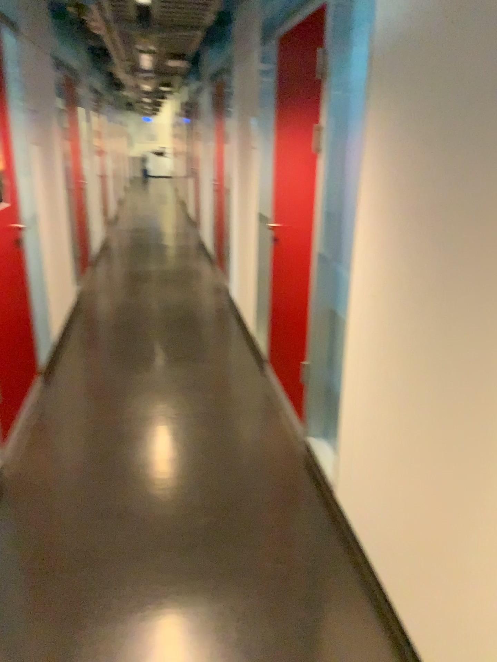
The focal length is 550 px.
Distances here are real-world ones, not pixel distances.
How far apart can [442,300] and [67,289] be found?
4092mm

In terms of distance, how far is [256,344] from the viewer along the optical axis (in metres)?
4.34

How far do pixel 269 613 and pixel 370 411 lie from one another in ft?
2.59

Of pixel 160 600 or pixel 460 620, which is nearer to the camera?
pixel 460 620

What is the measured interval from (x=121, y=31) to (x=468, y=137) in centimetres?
361

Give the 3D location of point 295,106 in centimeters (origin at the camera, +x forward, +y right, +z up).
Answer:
(306, 27, 122)

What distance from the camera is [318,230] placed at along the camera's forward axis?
257 centimetres

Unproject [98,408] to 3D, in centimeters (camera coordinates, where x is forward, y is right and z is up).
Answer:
(330, -90, -51)

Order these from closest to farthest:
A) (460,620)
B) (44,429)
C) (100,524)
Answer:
(460,620), (100,524), (44,429)

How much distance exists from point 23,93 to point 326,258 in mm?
2009

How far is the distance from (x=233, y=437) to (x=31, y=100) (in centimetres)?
239

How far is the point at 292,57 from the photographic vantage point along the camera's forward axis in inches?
118

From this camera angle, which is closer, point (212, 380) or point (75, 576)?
point (75, 576)

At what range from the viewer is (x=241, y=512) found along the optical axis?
2408 mm

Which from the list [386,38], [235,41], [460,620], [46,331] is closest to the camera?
[460,620]

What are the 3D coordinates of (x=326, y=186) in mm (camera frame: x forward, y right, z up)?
(2473, 357, 624)

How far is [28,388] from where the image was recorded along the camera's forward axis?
3045 mm

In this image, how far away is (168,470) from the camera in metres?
2.71

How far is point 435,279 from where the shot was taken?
1.50 m

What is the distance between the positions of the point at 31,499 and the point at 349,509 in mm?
1421

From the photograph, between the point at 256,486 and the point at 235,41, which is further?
the point at 235,41

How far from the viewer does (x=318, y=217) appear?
255 centimetres

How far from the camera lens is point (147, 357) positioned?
410cm
